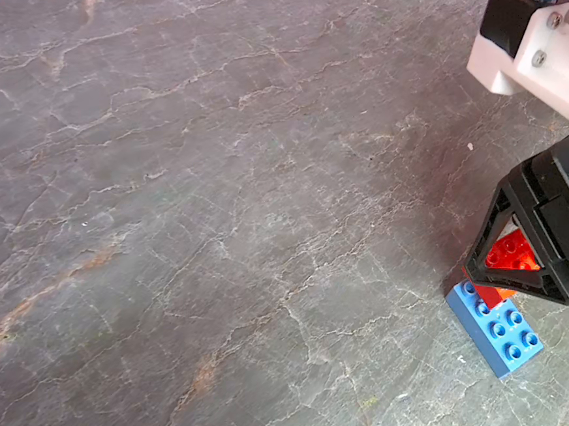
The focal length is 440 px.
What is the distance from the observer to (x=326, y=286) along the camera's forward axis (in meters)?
0.300

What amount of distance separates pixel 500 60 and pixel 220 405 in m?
0.236

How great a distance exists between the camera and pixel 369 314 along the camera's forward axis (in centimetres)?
28.9

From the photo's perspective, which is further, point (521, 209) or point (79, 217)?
point (79, 217)

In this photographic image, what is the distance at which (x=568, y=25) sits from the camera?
0.195 m

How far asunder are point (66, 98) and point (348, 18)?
25.1cm

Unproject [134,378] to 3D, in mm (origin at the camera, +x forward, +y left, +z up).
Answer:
(272, 81, -90)

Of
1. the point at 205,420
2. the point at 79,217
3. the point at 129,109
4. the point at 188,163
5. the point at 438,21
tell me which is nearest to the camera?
the point at 205,420

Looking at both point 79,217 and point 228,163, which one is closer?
point 79,217

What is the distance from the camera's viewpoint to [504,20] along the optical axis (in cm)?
20.8

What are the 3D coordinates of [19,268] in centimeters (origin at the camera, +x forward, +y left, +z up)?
(30.8, 15.2, -3.3)

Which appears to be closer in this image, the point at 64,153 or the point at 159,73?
the point at 64,153

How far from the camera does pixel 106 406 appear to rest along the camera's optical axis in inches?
10.44

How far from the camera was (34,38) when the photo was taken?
40.9 centimetres

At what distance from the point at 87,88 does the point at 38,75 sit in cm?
3.5

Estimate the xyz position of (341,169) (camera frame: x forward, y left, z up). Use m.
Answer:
(0.351, -0.048, 0.032)

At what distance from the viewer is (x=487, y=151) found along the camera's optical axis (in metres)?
0.363

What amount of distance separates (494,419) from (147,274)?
23.8 cm

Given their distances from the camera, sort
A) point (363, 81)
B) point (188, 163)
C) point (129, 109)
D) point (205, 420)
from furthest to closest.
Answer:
point (363, 81) > point (129, 109) > point (188, 163) > point (205, 420)

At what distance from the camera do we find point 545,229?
183 mm

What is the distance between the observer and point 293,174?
1.139ft

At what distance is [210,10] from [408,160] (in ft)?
0.735

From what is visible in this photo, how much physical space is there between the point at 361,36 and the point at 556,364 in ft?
1.070
